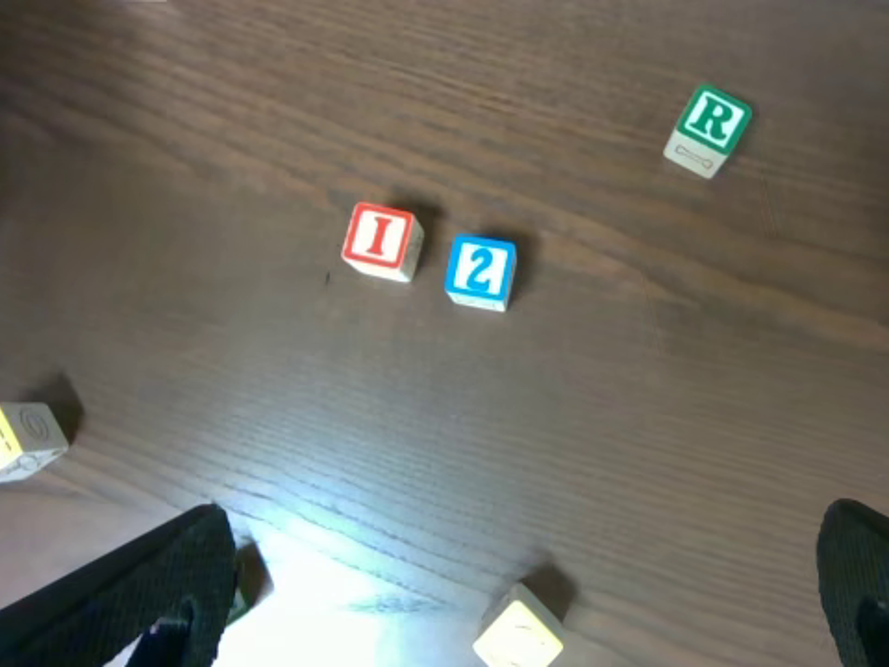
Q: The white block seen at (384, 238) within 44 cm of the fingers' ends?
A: yes
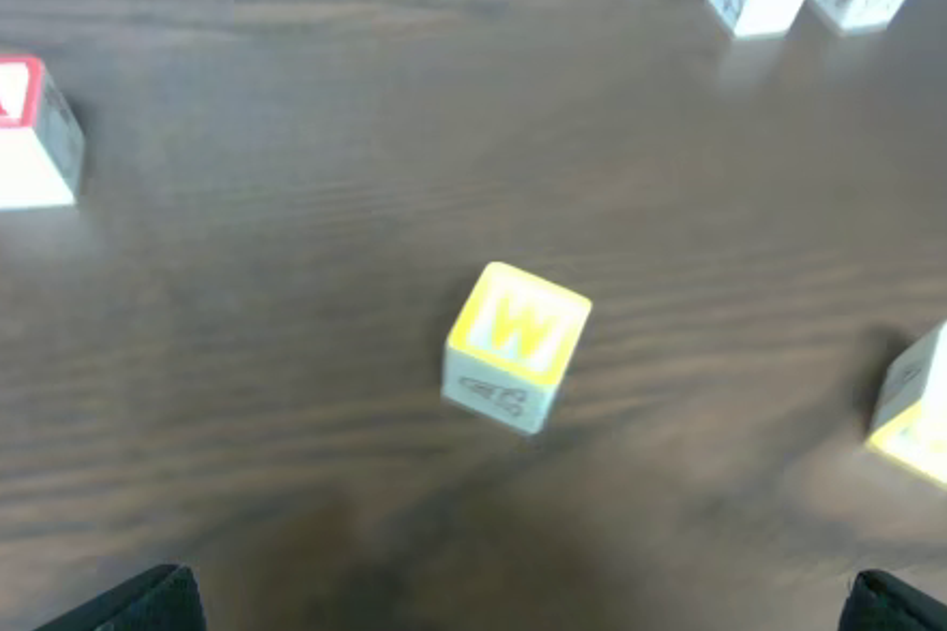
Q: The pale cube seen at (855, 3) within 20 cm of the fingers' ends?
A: no
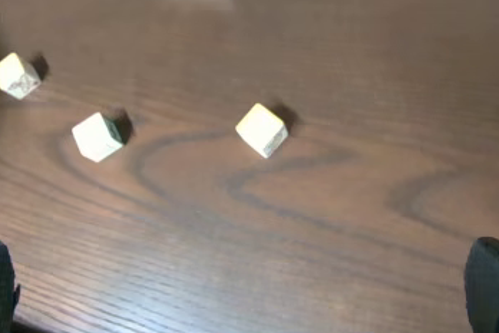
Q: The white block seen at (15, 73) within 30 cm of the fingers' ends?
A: no
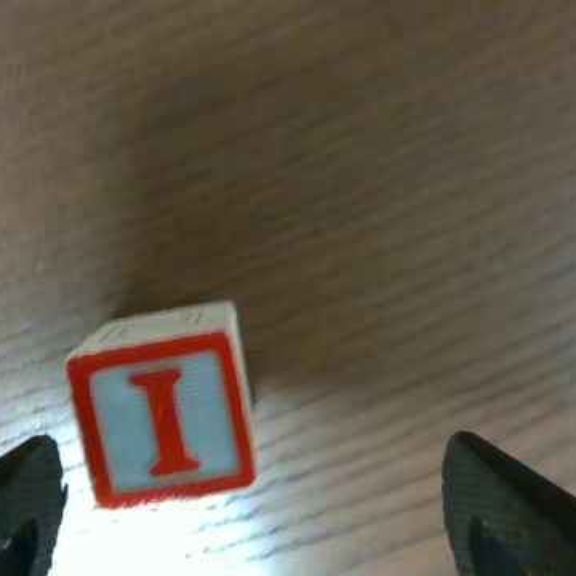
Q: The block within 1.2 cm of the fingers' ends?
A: no
